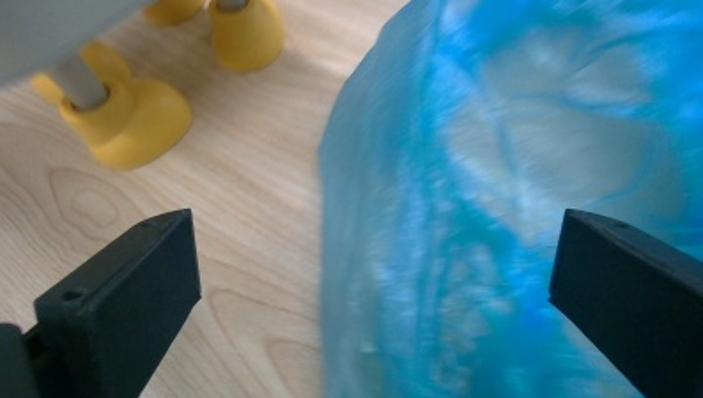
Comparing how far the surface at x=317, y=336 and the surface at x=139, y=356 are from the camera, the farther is the surface at x=317, y=336.
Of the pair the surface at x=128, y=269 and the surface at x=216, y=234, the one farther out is the surface at x=216, y=234.
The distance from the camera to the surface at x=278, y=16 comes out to 0.200 m.
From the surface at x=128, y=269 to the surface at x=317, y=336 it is 0.081 m.
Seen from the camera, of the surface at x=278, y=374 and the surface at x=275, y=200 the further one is the surface at x=275, y=200.
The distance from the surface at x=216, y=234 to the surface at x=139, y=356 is 0.087 m.
